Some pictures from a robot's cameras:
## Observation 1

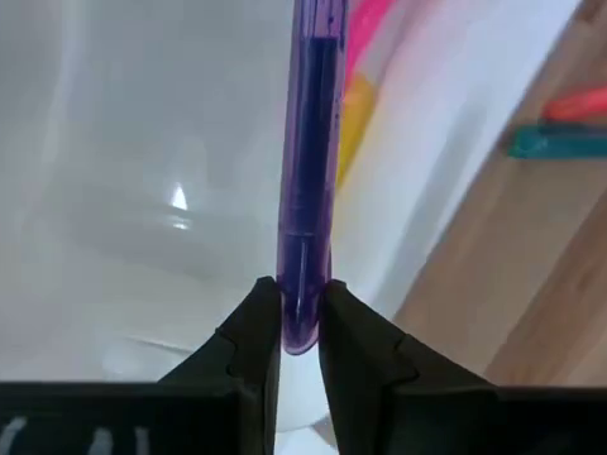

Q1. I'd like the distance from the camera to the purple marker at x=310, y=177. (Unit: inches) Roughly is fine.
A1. roughly 4 inches

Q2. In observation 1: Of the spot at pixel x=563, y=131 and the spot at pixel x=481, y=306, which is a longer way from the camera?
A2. the spot at pixel x=481, y=306

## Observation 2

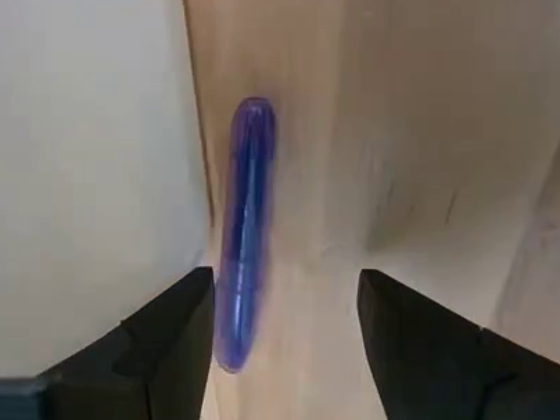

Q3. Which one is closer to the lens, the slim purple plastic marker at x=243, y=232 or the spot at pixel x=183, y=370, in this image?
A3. the spot at pixel x=183, y=370

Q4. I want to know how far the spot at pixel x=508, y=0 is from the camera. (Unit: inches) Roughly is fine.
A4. roughly 3 inches

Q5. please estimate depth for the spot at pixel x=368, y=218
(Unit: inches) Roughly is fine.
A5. roughly 4 inches

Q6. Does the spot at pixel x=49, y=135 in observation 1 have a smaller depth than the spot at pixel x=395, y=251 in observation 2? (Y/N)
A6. N

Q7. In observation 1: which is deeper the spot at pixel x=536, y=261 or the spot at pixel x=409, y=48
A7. the spot at pixel x=536, y=261

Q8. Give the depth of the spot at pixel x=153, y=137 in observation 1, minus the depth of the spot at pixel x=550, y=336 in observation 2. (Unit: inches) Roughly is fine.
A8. 3 inches

